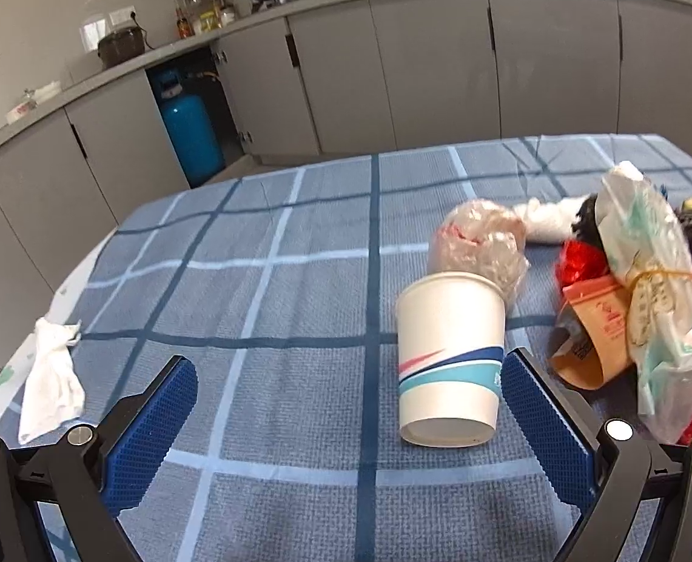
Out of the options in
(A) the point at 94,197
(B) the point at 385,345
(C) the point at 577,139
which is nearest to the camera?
(B) the point at 385,345

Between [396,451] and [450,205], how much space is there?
256 millimetres

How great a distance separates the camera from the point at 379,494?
0.18 meters

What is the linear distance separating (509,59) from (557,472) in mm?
1265

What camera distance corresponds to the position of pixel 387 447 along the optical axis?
205mm

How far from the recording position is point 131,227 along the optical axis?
0.51 m

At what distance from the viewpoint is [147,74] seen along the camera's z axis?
4.399 feet

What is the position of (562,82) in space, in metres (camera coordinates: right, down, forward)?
(0.696, -0.616, 0.924)

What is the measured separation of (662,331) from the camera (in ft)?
0.45

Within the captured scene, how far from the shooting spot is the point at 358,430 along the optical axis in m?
0.22

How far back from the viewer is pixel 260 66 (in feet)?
4.76

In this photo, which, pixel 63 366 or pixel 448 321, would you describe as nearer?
pixel 448 321

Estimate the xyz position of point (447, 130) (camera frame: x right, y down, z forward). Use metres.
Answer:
(0.377, -0.551, 1.271)

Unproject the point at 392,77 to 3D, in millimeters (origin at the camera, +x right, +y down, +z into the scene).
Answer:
(173, -742, 1224)

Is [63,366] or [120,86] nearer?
[63,366]

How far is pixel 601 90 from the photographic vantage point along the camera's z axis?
86.4 centimetres

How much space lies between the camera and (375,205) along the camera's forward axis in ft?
1.32

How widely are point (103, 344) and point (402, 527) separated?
12.52 inches

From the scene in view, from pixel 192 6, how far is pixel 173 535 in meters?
2.46

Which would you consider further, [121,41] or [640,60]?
[121,41]

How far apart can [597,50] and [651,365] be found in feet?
3.81

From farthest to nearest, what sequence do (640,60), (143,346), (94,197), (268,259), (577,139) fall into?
1. (94,197)
2. (640,60)
3. (577,139)
4. (268,259)
5. (143,346)

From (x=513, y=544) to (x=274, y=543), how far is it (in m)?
0.13
